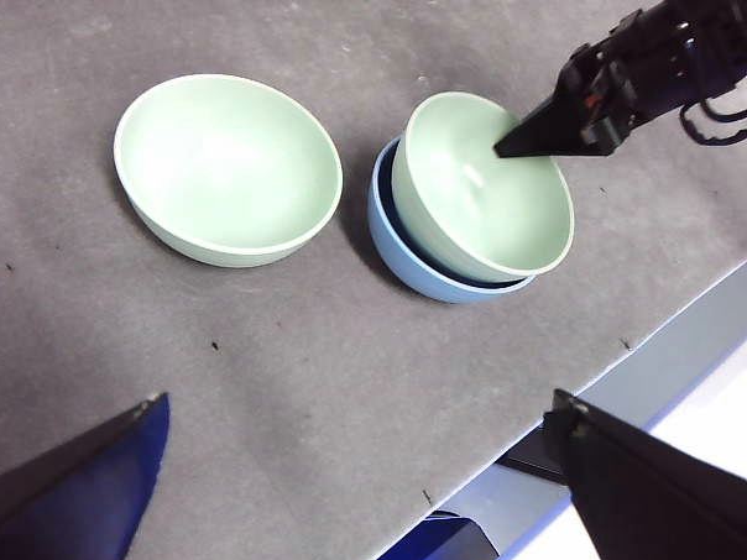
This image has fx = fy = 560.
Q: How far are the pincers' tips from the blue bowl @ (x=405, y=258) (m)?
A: 0.230
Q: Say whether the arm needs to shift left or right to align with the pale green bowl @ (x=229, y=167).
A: left
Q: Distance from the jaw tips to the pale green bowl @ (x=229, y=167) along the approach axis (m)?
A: 0.293
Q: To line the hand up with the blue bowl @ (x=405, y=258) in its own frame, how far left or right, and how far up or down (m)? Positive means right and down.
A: (0.028, 0.030)
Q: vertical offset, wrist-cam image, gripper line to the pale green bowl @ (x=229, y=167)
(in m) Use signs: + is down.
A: -0.018
